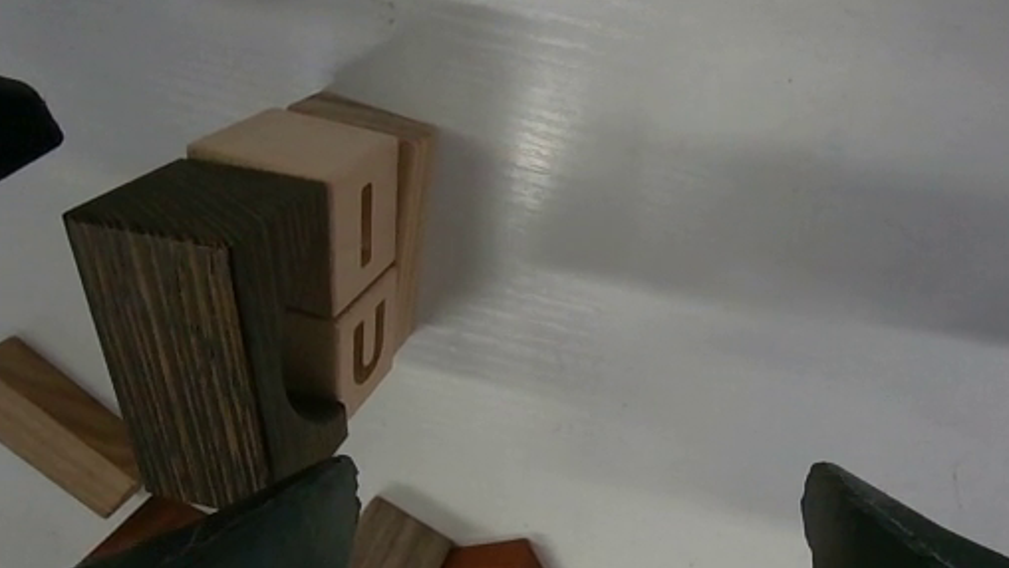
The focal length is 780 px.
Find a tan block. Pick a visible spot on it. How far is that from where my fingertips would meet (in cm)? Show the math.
Where the fingertips would meet: pixel (577, 478), depth ≈ 14.9 cm
Tan block: pixel (348, 157), depth ≈ 15.2 cm
Forward = object depth − fingertip depth = 15.2 − 14.9 = 0.3 cm
Right of the fingertips ≈ -4.5 cm
Down from the fingertips ≈ -6.2 cm
Straight-line distance = √(forward² + right² + down²) = √(0.3² + (-4.5)² + (-6.2)²) = 7.7 cm
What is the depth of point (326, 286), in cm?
15.3
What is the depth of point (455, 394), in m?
0.22
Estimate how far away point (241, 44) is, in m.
0.18
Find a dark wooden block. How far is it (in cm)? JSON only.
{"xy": [195, 255], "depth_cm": 12.0}
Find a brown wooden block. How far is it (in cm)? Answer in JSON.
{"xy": [14, 394], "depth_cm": 23.9}
